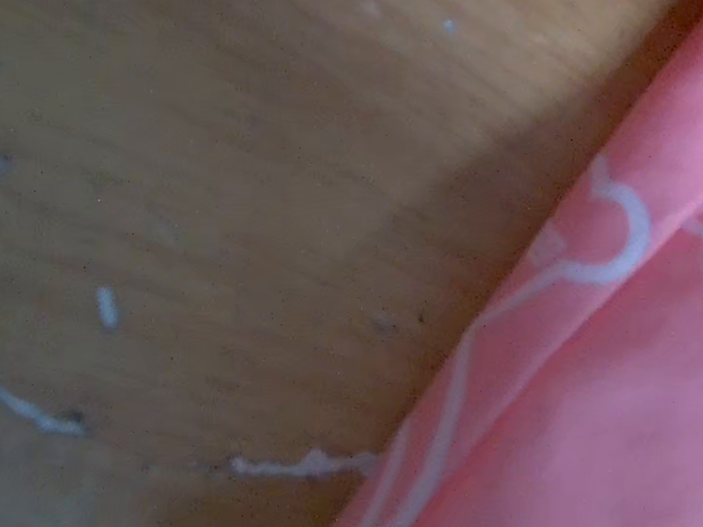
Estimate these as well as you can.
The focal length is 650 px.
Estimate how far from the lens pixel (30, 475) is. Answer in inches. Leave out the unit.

3.1

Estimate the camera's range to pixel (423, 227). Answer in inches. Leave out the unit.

3.2

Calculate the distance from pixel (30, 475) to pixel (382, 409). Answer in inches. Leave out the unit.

1.5

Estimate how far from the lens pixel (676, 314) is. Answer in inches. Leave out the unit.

3.0

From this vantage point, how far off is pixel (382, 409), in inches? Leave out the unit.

3.2

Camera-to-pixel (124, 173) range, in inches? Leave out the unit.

3.1

